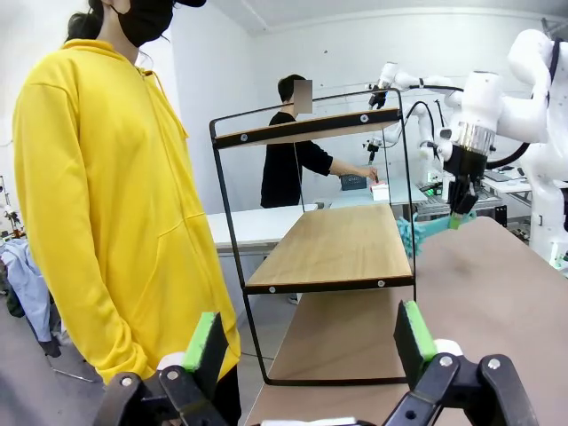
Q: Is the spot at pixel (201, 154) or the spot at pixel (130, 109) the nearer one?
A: the spot at pixel (130, 109)
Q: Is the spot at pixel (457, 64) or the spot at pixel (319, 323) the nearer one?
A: the spot at pixel (319, 323)
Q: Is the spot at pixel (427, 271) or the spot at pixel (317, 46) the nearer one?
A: the spot at pixel (427, 271)
